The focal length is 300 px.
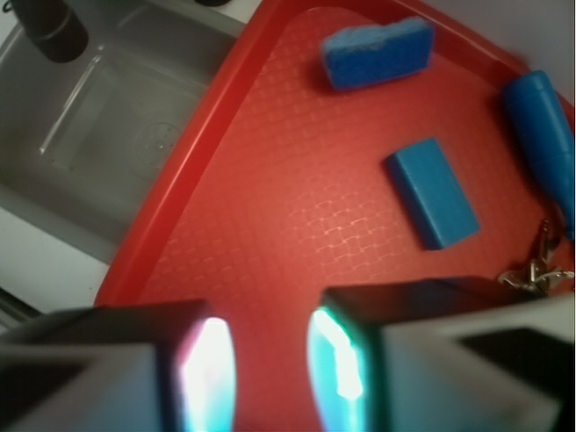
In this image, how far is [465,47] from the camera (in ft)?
0.619

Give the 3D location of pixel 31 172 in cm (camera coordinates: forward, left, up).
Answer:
(19.9, 17.2, 3.4)

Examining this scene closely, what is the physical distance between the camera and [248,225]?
0.178 metres

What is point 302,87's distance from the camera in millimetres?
190

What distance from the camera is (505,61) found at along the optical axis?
7.35 inches

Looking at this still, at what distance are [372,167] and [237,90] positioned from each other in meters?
0.096

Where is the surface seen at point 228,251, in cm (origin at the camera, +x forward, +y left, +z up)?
(17.6, 2.7, -1.9)

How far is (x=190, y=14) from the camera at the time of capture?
19.9cm

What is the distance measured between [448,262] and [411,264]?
0.024 metres

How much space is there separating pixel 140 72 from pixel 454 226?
9.30 inches

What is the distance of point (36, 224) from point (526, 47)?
0.346m

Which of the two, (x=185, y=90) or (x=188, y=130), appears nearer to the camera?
(x=188, y=130)

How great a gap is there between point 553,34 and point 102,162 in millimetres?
320

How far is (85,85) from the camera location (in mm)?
212

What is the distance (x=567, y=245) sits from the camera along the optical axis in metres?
0.184

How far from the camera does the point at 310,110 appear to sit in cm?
18.8

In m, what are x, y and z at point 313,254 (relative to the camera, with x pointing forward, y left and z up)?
(0.177, -0.024, -0.020)

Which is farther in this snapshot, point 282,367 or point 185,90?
point 185,90

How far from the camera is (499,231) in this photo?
0.601 feet

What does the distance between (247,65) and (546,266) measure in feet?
0.755
